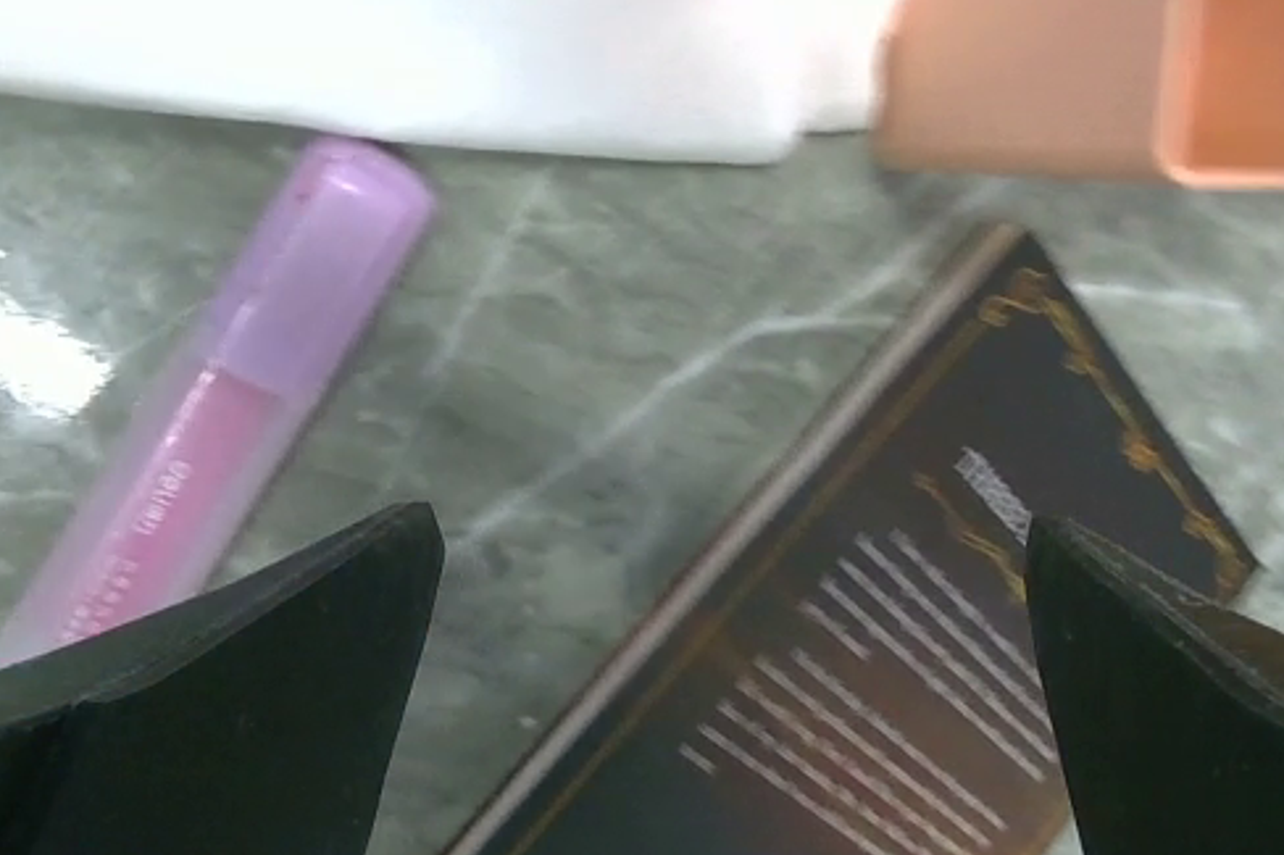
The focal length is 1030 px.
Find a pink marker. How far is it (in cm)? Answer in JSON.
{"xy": [214, 424], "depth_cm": 17.2}
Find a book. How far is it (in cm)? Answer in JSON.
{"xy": [764, 832], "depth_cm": 24.6}
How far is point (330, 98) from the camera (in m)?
0.162
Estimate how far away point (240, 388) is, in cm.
17.3
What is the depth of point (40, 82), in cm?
14.1
